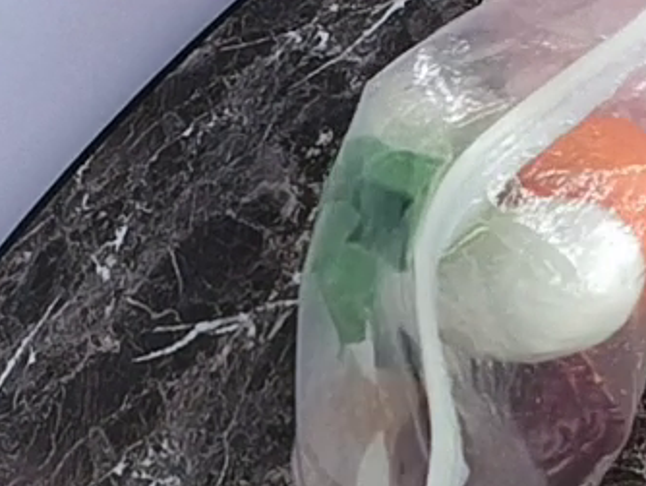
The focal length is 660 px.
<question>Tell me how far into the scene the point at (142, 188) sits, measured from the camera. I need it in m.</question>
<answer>Estimated at 0.474 meters.</answer>
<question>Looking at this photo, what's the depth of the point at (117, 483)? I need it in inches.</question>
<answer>It's about 14.1 inches away.</answer>
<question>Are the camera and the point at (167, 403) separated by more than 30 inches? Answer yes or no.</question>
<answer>No</answer>
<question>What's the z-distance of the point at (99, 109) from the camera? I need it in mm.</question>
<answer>About 532 millimeters from the camera.</answer>
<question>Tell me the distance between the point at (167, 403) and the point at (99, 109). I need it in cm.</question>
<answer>roughly 27.5 centimeters</answer>
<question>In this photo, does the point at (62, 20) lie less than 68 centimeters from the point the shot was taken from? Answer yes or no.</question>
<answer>Yes</answer>
